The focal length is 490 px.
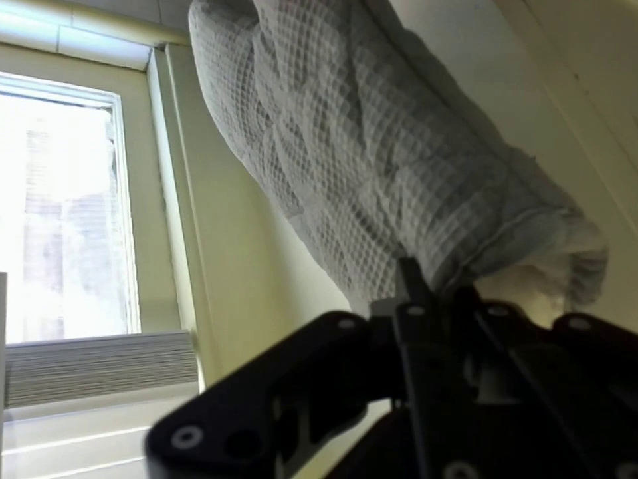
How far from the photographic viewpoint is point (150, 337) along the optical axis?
1.370 feet

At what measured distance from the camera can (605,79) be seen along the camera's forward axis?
312 millimetres

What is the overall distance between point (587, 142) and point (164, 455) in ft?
0.861

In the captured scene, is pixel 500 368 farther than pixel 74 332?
No

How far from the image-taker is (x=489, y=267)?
14.5 centimetres

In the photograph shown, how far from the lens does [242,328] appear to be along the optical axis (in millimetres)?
466

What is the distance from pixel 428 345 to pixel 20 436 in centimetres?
36.1

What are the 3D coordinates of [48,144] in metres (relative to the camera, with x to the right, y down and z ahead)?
(-0.303, -0.107, 0.562)

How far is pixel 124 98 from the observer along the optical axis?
609 mm

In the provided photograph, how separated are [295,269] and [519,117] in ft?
0.999

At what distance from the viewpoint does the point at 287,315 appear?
0.494 metres

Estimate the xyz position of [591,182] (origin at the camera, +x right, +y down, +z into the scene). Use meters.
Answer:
(0.137, -0.029, 0.241)

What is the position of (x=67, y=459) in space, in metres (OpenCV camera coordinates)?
(-0.191, 0.167, 0.378)

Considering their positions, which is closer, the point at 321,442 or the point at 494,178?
the point at 321,442

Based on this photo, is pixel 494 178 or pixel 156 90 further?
pixel 156 90

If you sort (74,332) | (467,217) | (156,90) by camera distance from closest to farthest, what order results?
(467,217) < (74,332) < (156,90)

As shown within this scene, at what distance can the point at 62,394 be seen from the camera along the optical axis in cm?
36.2

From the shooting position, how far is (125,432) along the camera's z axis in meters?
0.395

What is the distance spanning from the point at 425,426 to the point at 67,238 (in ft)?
1.728

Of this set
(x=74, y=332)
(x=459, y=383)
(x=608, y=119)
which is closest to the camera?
(x=459, y=383)

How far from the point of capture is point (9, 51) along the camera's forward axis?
1.847ft

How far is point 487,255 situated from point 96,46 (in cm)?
59.5

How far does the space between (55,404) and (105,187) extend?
0.281 meters
